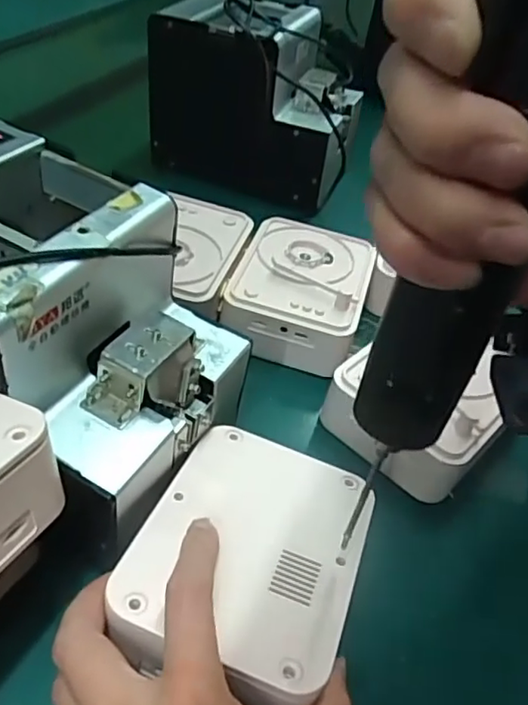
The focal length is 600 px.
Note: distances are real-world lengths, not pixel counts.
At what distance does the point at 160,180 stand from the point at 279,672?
20.32 inches

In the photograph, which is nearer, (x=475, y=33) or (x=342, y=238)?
(x=475, y=33)

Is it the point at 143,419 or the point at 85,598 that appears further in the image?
the point at 143,419

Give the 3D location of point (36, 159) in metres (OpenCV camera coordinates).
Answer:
(-0.124, -0.103, 0.325)

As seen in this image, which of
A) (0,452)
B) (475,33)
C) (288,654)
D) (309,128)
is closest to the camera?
(475,33)

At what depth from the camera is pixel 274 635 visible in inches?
9.47

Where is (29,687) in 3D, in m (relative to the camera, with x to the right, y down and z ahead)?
(-0.108, 0.154, 0.265)

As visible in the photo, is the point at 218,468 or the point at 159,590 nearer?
the point at 159,590

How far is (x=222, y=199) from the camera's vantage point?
2.038 ft

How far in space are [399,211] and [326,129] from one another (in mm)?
419

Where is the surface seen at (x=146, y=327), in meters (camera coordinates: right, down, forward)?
(-0.059, -0.012, 0.295)

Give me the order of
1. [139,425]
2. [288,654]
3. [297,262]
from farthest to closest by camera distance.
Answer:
[297,262] > [139,425] > [288,654]

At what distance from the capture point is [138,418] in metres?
0.284

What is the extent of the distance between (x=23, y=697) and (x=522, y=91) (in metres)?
0.299

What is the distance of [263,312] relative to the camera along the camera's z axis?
417 millimetres

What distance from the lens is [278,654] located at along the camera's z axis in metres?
0.234

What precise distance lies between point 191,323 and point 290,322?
0.311ft

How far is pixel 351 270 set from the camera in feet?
1.516

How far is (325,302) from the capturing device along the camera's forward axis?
430mm

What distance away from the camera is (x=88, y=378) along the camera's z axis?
29.4 centimetres

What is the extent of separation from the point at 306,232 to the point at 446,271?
33.0cm

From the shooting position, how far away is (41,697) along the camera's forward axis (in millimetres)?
265

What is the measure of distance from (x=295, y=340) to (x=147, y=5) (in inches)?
37.78
